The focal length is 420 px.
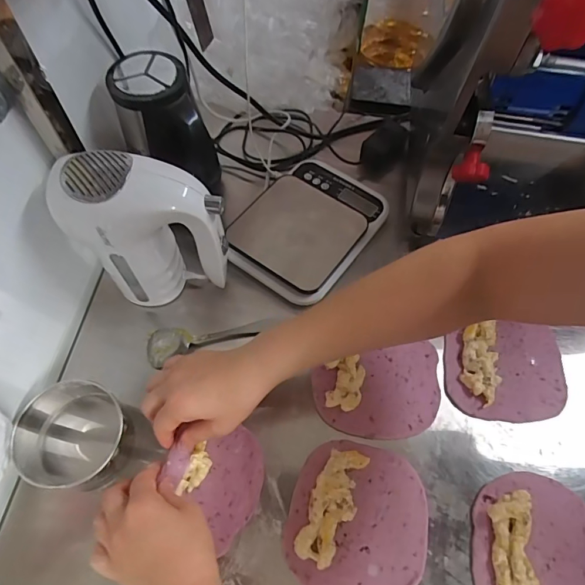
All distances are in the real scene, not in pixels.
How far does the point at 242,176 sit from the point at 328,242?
0.733ft

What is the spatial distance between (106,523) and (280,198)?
15.61 inches

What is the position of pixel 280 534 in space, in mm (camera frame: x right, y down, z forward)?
(-11, 234, 387)

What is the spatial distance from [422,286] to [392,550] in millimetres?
257

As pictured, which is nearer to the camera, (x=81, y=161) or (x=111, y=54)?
(x=81, y=161)

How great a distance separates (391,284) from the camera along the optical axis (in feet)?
1.097

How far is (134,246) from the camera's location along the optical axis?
408mm

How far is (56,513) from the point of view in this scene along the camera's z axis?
0.459 metres

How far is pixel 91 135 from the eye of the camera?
459 millimetres

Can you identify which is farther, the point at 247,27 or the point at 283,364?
the point at 247,27

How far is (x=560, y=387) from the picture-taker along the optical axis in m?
0.457

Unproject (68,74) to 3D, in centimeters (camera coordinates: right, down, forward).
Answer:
(-21.8, -21.1, 42.3)

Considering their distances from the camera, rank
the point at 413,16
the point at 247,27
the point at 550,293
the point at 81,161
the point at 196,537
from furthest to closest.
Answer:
the point at 413,16, the point at 247,27, the point at 81,161, the point at 196,537, the point at 550,293

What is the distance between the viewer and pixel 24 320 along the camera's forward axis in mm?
513

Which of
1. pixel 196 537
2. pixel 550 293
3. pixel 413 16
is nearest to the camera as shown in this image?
pixel 550 293

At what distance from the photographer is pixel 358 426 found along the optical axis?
43.7 cm

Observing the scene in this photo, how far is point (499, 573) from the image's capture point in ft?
1.188

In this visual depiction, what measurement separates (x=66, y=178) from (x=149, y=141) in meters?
0.141

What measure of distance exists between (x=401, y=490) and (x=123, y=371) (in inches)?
17.05

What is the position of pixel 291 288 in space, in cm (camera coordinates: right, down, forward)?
(-0.1, -0.3, 49.0)

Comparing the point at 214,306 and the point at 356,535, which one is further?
the point at 214,306

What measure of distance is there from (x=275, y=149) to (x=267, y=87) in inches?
3.39

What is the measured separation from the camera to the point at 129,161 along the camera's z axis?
363mm
